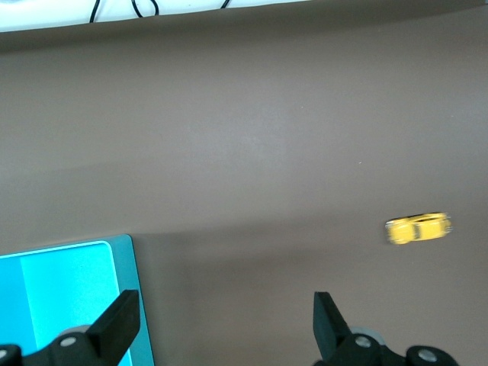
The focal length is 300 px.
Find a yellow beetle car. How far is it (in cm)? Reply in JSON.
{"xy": [432, 225], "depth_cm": 55.4}
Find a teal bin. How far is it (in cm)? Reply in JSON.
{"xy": [56, 289], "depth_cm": 56.3}
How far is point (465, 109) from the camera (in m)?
0.547
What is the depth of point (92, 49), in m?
0.548
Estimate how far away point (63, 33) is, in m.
0.547
